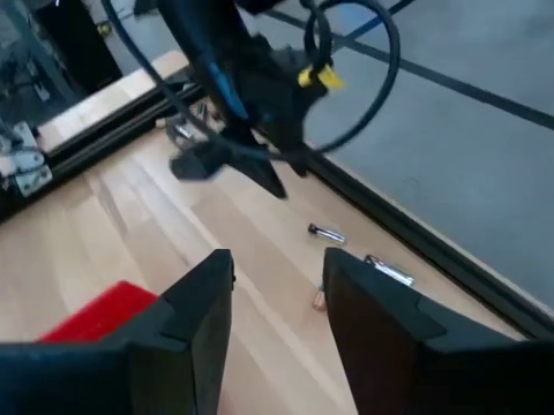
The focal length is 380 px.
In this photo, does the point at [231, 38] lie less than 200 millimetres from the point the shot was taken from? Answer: No
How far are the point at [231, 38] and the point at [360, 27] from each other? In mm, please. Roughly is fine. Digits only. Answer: 2204
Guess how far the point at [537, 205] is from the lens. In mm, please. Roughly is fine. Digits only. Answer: 1357
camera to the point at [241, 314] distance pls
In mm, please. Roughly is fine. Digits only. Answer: 385
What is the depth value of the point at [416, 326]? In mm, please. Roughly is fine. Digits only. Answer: 66
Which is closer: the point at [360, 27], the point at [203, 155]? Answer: point at [203, 155]
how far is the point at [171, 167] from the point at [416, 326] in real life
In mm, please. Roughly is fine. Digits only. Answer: 276
